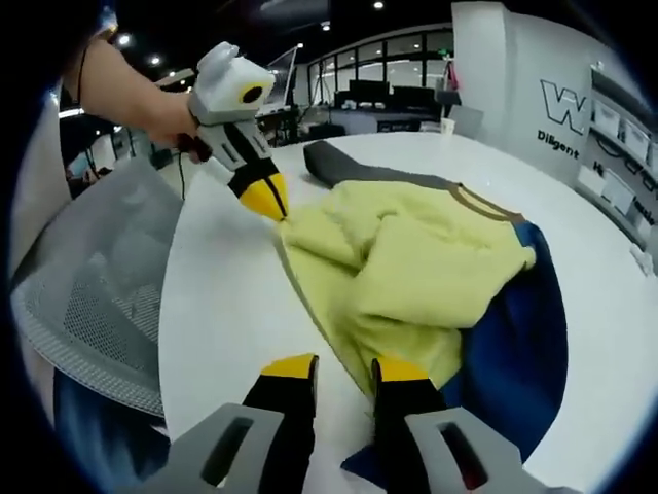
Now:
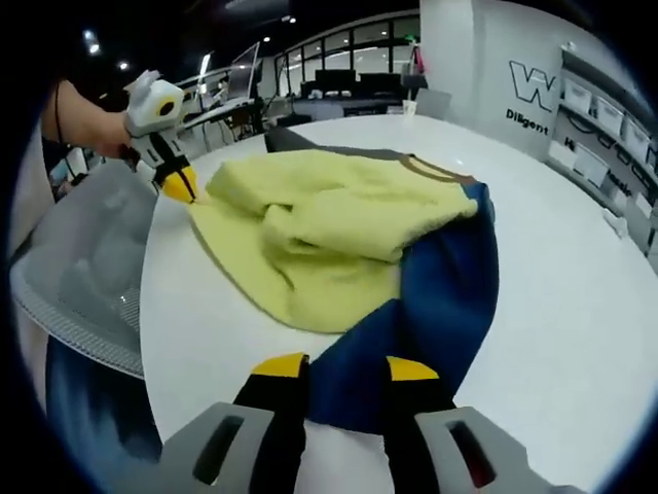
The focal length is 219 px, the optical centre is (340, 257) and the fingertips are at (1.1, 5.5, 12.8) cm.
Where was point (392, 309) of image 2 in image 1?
[458, 385]
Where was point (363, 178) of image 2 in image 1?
[415, 214]
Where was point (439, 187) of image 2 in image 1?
[491, 227]
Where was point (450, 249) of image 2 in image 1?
[511, 309]
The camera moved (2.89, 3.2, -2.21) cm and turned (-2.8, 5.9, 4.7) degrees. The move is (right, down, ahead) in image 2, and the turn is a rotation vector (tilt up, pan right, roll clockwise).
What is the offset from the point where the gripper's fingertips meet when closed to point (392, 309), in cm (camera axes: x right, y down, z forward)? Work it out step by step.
Match in image 1: (458, 385)
Lens distortion: too large to triangulate
Depth ≈ 13.7 cm
Right of the camera = (x − centre x) × depth / focal length = (392 − 340) × 13.7 / 219 = 3.3 cm
Down from the camera = (y − centre y) × depth / focal length = (309 − 257) × 13.7 / 219 = 3.3 cm
From the fingertips = (right, down, depth) − fingertips = (3.3, 3.3, 13.7) − (1.1, 5.5, 12.8) = (2.2, -2.2, 0.9) cm
Is that point where the fingertips would close? no
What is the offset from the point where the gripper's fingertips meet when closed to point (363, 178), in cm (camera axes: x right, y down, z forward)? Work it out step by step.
Match in image 1: (415, 214)
Lens distortion: too large to triangulate
Depth ≈ 27.6 cm
Right of the camera ≈ 3.0 cm
Down from the camera ≈ -10.5 cm
From the fingertips = (right, down, depth) − fingertips = (3.0, -10.5, 27.6) − (1.1, 5.5, 12.8) = (1.9, -16.0, 14.8) cm
Is that point where the fingertips would close? no
